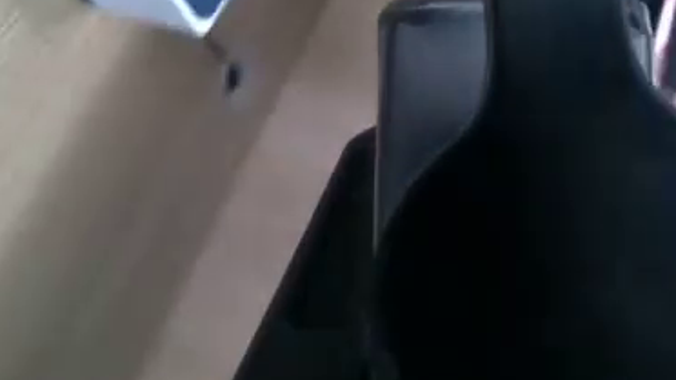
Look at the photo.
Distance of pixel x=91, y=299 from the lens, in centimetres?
Its depth is about 41.4 cm.
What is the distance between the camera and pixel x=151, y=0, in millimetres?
About 304 mm from the camera.
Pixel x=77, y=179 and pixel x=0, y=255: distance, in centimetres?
I'd say 5.5 cm.
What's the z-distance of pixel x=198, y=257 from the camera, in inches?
That's 20.5 in.
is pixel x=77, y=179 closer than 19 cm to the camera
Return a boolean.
false
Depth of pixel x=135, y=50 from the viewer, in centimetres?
It's about 36.7 cm away.
